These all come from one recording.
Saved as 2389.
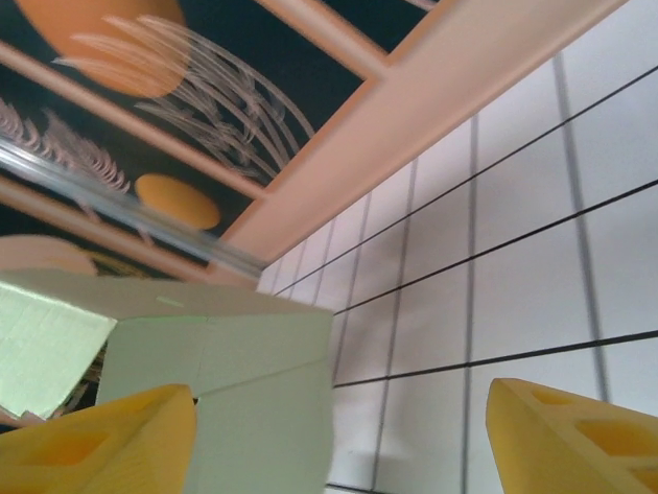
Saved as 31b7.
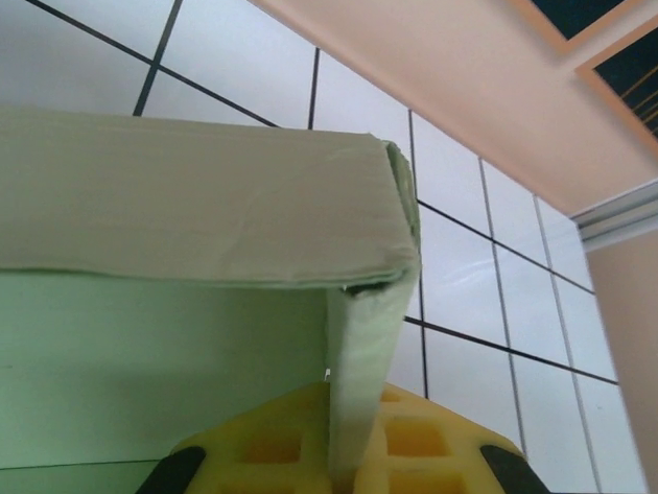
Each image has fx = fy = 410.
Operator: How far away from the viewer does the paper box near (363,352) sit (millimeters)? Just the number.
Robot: 50
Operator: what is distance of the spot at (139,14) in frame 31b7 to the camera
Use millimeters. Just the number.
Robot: 230
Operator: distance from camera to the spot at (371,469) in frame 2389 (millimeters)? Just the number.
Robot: 365
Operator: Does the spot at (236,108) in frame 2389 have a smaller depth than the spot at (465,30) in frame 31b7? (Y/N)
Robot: N
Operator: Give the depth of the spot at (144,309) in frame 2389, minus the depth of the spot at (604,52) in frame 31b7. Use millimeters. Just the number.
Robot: -172
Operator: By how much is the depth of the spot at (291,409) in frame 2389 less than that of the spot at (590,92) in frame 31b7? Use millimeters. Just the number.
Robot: 112
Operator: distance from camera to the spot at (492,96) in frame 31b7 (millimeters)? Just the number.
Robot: 389
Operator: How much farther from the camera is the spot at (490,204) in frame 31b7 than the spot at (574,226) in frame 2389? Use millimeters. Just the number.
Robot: 95
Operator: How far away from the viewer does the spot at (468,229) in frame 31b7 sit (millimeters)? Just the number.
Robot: 356
